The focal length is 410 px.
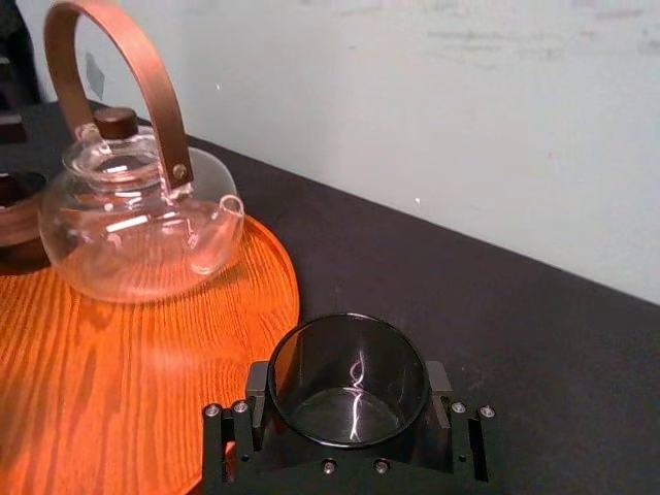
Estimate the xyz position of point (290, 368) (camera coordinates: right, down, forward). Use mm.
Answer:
(-19, 52, 185)

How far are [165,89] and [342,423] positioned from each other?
0.204 meters

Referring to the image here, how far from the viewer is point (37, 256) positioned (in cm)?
32.2

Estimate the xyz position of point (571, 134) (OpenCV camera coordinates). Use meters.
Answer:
(0.173, -0.086, 0.291)

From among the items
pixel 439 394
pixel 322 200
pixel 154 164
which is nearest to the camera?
pixel 439 394

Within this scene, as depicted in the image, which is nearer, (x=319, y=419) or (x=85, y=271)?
(x=319, y=419)

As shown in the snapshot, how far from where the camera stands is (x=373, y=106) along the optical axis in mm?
383

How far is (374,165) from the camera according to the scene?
413mm

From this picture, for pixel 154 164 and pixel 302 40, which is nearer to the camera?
pixel 154 164

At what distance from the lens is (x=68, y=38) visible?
0.270m

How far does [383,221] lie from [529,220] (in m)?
0.129

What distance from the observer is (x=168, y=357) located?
0.255m

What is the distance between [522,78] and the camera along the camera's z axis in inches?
11.59

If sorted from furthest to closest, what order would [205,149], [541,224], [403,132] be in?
[205,149] > [403,132] > [541,224]

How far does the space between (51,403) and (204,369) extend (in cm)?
8.5

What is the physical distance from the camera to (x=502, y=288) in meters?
0.313

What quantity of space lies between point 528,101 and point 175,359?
306 mm

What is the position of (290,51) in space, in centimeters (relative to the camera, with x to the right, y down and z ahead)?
(-4.3, -20.9, 41.6)

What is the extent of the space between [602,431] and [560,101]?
0.710ft

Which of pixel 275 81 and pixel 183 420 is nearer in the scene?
pixel 183 420

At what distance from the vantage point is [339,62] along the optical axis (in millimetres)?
384

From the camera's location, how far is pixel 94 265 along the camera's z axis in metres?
0.268

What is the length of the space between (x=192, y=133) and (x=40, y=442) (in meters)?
0.480
